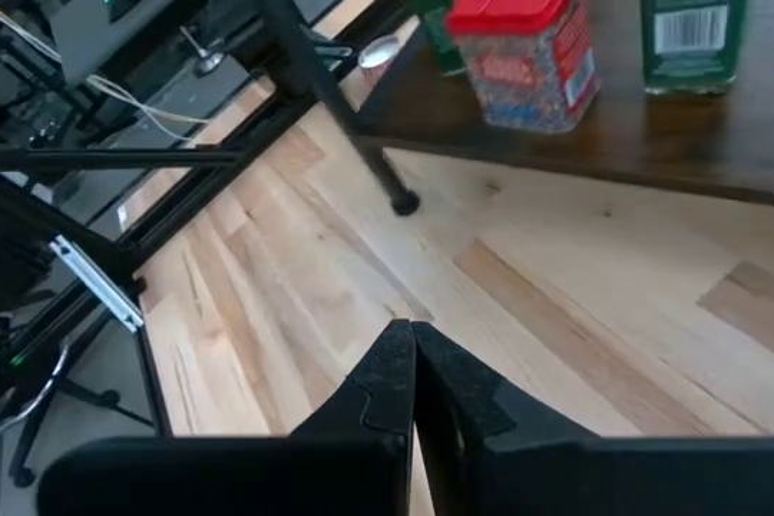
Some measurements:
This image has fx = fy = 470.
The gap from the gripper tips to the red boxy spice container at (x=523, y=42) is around 202 millimetres.
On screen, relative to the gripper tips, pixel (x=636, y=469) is lower.
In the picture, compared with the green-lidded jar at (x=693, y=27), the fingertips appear lower.
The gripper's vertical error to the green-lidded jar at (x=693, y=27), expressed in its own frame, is 84 millimetres up.
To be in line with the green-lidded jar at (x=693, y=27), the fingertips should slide 151 millimetres right.
